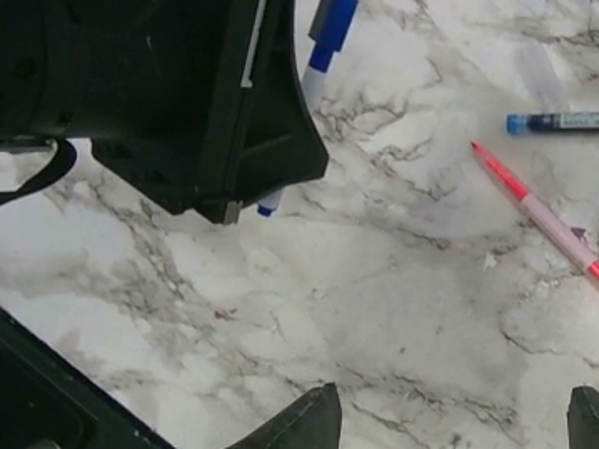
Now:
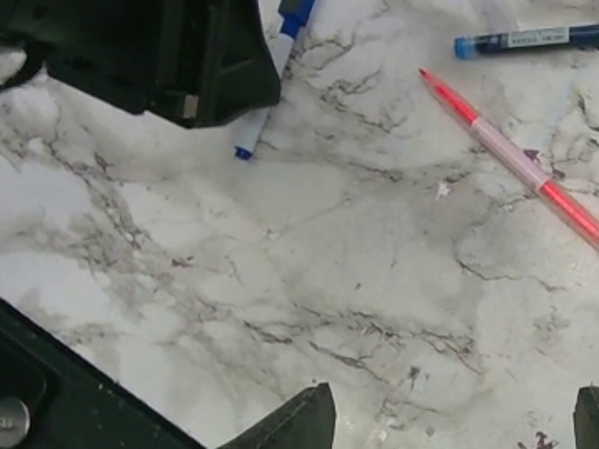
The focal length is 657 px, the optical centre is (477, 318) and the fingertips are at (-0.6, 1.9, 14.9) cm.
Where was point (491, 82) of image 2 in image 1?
[541, 159]
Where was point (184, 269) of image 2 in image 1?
[226, 322]
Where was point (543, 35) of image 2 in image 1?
[594, 119]
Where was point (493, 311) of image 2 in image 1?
[536, 384]
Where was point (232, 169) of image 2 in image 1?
[279, 226]
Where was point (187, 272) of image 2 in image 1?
[230, 325]
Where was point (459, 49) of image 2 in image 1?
[511, 125]
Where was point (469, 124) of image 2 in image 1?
[519, 199]
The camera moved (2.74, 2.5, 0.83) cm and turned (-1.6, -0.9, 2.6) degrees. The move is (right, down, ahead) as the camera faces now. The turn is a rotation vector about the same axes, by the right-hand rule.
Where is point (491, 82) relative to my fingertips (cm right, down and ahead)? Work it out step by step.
Same point in image 1: (541, 159)
Lens distortion: small
Corrected for the turn = (541, 159) rotated by (1.6, 0.9, -2.6) degrees = (544, 136)
Disparity in y = 136 - 82 = 54 px
Pixels from centre = 136 - 318 = -182 px
Depth = (focal length · move down - pixels from centre · move ahead) / disparity = (657 · 2.5 - (-182) · 0.83) / 54 = (1642.5 - (-151.06)) / 54 = 1793.56 / 54 = 33.2 cm
Right of the camera = (x - centre x) · depth / focal length = (491 - 477) · 33.2 / 657 = 0.7 cm
Down from the camera = (y - centre y) · depth / focal length = (82 - 318) · 33.2 / 657 = -11.9 cm
Offset = (right, down, depth) - fingertips = (0.7, -11.9, 33.2) - (-0.6, 1.9, 14.9) = (1.3, -13.8, 18.3) cm
Is that point where the fingertips would close? no
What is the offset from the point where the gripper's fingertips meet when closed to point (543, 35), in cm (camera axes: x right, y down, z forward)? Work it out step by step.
Same point in image 1: (594, 119)
Lens distortion: small
Corrected for the turn = (594, 119) rotated by (1.6, 0.9, -2.6) degrees = (596, 93)
Disparity in y = 93 - 35 = 58 px
Pixels from centre = 93 - 318 = -225 px
Depth = (focal length · move down - pixels from centre · move ahead) / disparity = (657 · 2.5 - (-225) · 0.83) / 58 = (1642.5 - (-186.75)) / 58 = 1829.25 / 58 = 31.5 cm
Right of the camera = (x - centre x) · depth / focal length = (543 - 477) · 31.5 / 657 = 3.2 cm
Down from the camera = (y - centre y) · depth / focal length = (35 - 318) · 31.5 / 657 = -13.6 cm
Offset = (right, down, depth) - fingertips = (3.2, -13.6, 31.5) - (-0.6, 1.9, 14.9) = (3.8, -15.5, 16.6) cm
Is that point where the fingertips would close? no
